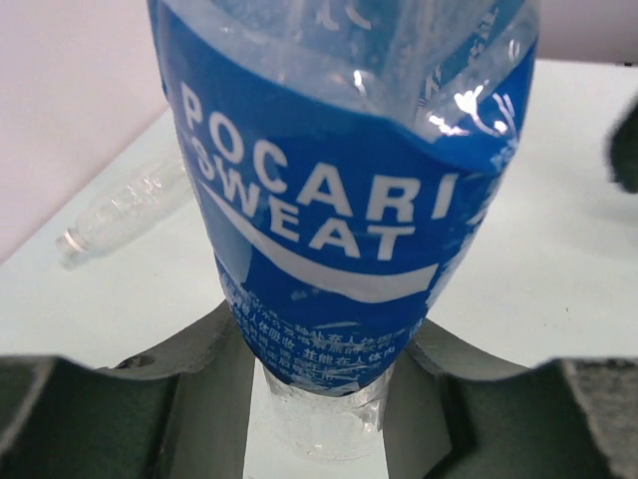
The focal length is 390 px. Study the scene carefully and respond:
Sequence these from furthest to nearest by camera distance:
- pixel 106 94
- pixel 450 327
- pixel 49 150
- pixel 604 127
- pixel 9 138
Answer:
1. pixel 106 94
2. pixel 49 150
3. pixel 9 138
4. pixel 604 127
5. pixel 450 327

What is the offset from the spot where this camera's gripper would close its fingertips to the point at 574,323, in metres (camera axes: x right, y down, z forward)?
(0.219, 0.052, 0.182)

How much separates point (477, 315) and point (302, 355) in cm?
31.1

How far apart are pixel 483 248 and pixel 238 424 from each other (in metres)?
0.343

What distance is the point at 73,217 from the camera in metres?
0.552

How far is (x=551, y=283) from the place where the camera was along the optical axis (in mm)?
356

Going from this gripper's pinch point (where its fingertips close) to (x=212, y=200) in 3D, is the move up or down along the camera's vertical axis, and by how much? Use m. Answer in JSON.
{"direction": "up", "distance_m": 0.025}

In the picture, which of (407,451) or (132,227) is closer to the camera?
(407,451)

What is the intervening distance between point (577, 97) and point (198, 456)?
0.594m

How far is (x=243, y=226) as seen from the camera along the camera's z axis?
63 mm

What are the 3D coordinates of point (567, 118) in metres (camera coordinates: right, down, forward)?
(0.302, -0.153, 0.475)

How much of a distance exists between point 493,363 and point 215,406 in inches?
2.28

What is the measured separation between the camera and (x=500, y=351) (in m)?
0.330

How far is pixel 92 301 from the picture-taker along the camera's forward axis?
0.452 m

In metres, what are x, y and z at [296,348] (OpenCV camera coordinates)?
(-0.005, 0.022, 0.079)

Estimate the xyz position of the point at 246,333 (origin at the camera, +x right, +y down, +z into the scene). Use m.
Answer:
(-0.017, 0.021, 0.088)

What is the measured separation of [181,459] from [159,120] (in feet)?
2.250

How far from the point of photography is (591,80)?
19.99 inches

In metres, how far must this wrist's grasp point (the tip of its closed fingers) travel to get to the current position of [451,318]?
0.244

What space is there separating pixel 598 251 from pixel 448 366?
0.378m

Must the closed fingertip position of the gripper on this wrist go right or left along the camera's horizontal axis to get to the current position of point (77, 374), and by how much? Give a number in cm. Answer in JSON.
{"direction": "left", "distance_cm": 2.4}

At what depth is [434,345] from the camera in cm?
8.8

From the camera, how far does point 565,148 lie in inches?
17.63

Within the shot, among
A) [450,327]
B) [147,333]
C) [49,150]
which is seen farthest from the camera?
[49,150]

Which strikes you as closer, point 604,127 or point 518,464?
point 518,464

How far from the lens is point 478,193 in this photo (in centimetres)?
5.6

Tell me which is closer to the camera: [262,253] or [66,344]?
[262,253]
